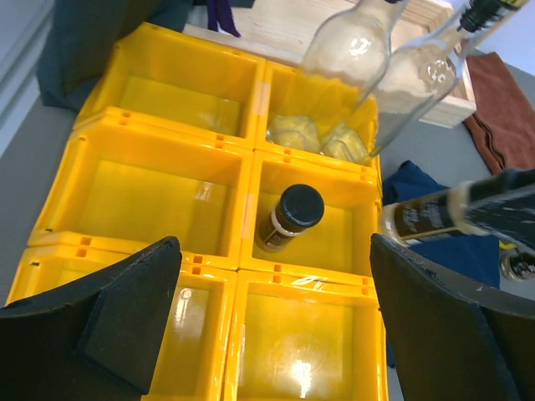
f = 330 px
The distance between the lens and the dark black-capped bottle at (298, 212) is 282mm.
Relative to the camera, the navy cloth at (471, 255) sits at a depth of 413mm.
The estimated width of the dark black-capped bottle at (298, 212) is 33mm.
